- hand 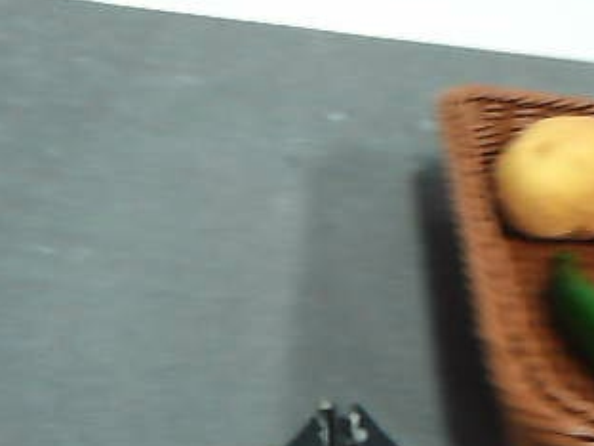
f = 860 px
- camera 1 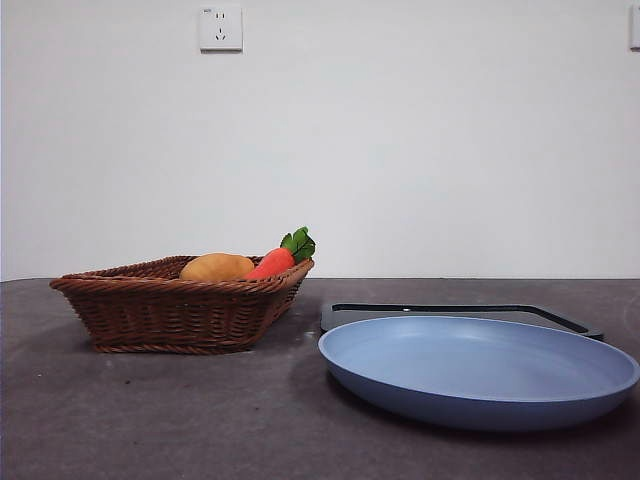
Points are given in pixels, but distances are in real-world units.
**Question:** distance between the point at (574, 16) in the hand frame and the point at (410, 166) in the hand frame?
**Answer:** 292 mm.

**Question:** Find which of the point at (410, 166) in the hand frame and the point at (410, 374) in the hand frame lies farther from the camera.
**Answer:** The point at (410, 166) in the hand frame.

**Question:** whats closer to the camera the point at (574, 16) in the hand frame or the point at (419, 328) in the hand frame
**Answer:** The point at (419, 328) in the hand frame.

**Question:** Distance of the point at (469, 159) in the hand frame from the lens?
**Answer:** 405 mm.

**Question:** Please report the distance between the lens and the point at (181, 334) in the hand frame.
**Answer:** 354 mm.

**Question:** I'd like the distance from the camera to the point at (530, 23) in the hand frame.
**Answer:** 720 mm.

